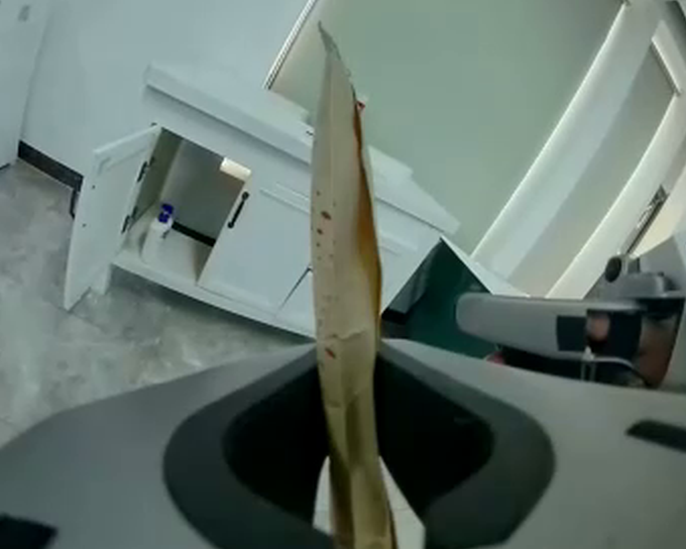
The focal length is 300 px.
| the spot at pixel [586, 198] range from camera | 1.9m. |
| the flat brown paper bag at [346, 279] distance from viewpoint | 0.1m. |
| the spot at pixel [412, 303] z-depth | 1.5m. |
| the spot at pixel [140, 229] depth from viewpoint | 1.0m. |
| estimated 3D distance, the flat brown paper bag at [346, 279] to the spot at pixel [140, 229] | 1.1m. |
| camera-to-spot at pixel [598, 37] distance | 1.2m. |
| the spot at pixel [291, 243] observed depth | 0.9m. |
